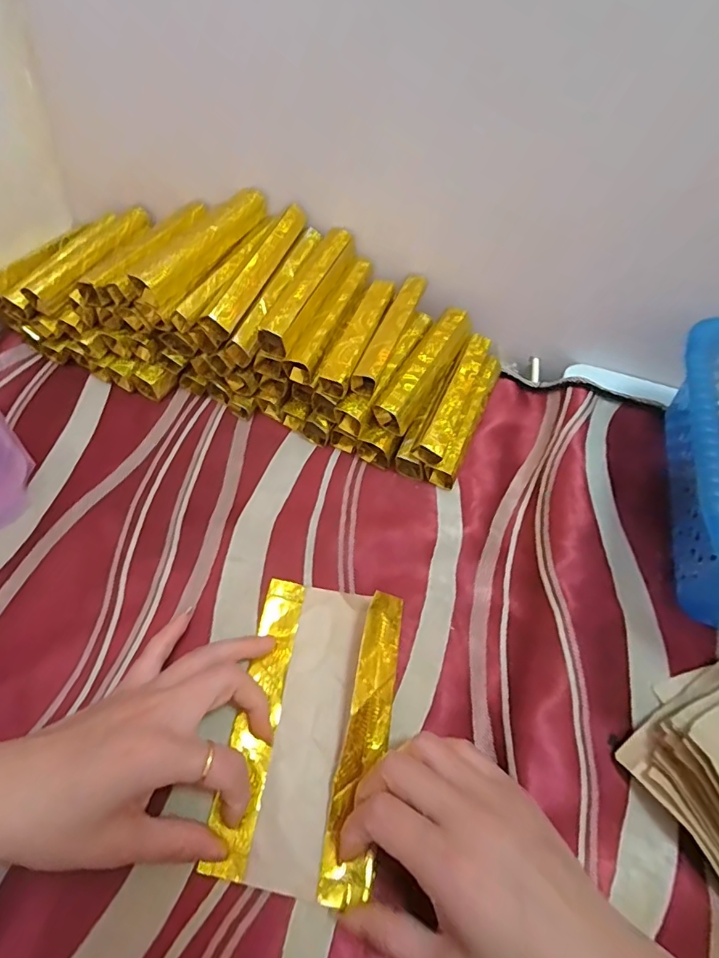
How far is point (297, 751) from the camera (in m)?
0.254
